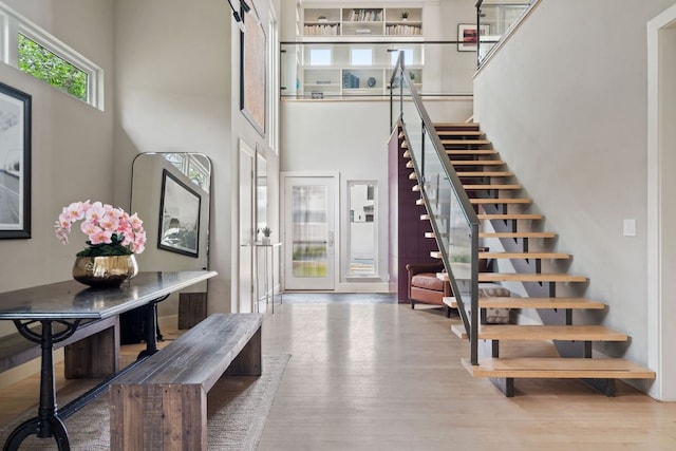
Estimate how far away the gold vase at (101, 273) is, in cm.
264.1
